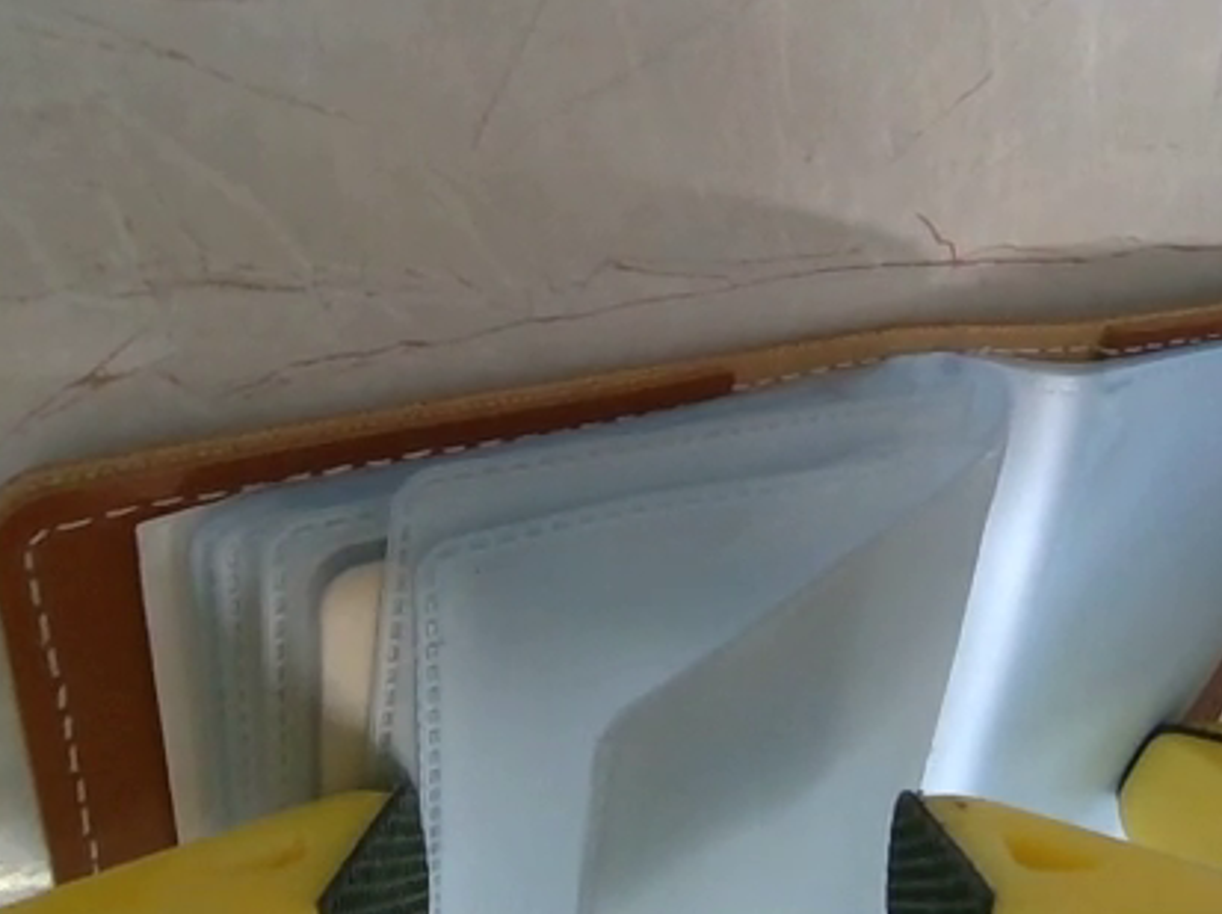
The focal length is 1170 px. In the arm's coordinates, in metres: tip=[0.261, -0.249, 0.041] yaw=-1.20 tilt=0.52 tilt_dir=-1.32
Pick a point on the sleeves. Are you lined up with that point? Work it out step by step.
Sleeves: at (670, 678)
Where the gripper would land: (594, 763)
Error right in the image ≈ 0.008 m
Error up in the image ≈ 0.005 m
Image right, in the arm's axes = (cos(yaw), sin(yaw)) = (cos(-1.20), sin(-1.20)) = (0.362, -0.932)
Image up, in the arm's axes = (-sin(yaw), cos(yaw)) = (0.932, 0.362)
Move = error right * image right + error up * image up = 0.008 * (0.362, -0.932) + 0.005 * (0.932, 0.362) = (0.008, -0.006) m
New position = tip + move = (0.261, -0.249) + (0.008, -0.006) = (0.269, -0.255) m
Distance to move = sqrt(0.008^2 + (-0.006)^2) = 0.010 m
Lined up (within 0.02 m)? 0.010 < 0.02, so yes
